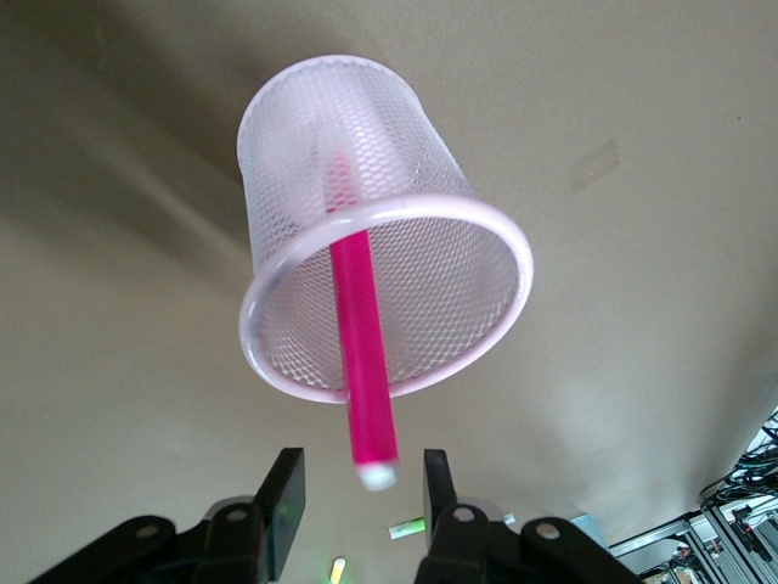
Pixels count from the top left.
Operator: In a straight line, how far is the pink marker at (359,330) from the fingertips? A rough figure will do.
Robot: about 5 cm
